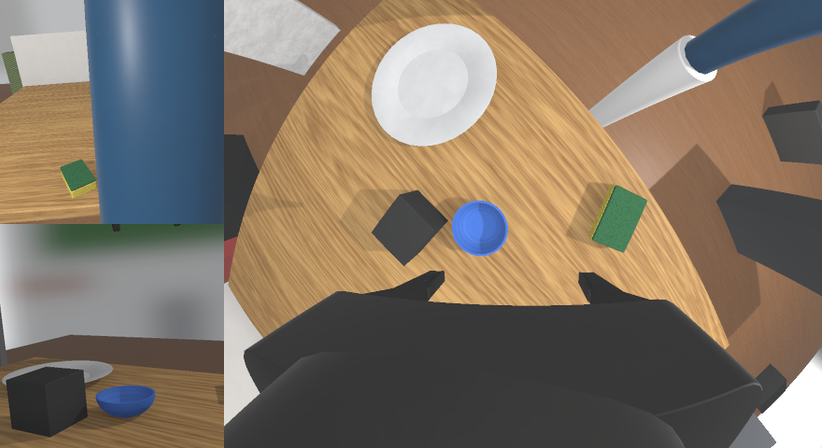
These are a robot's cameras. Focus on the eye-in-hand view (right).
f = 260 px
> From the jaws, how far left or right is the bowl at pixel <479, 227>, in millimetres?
63 millimetres to the left.
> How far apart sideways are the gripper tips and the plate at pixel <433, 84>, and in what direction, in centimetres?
13.1 centimetres to the left.
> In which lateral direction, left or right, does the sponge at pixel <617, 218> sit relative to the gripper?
Right.
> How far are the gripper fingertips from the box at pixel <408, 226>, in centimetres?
22.7 centimetres.
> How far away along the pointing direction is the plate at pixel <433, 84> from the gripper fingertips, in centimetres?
22.2 centimetres.
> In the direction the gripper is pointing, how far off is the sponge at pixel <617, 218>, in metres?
0.219 metres.
